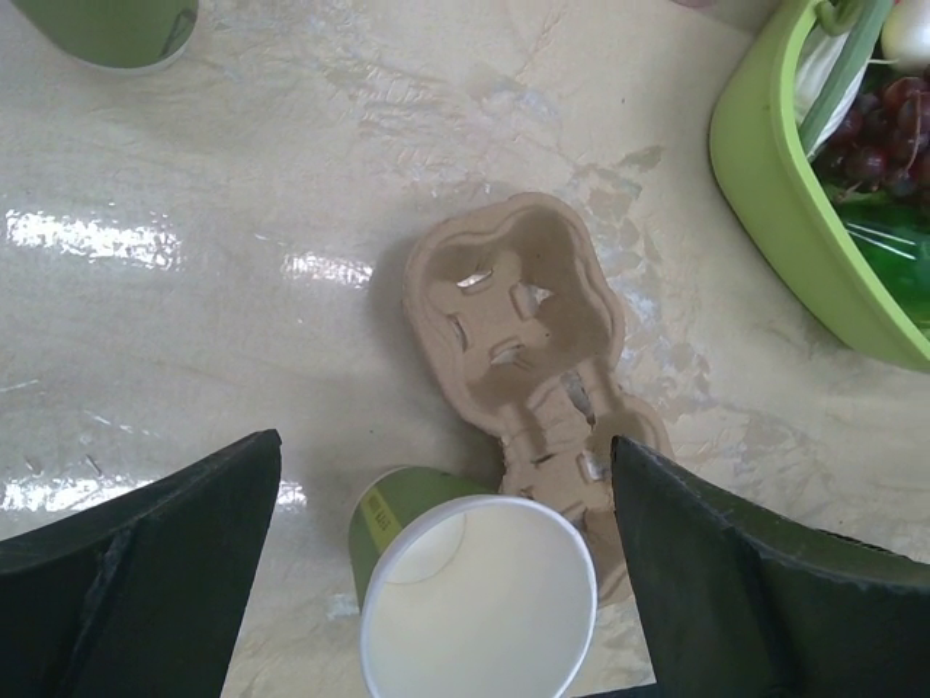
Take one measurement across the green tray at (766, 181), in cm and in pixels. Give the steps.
True size ~ 20.8 cm
Edges: (752, 46), (851, 346)
Size in pixels = sqrt((851 - 752)**2 + (346 - 46)**2) = 316 px
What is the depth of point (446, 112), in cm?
29.6
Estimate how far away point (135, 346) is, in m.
0.248
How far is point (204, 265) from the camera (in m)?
0.257
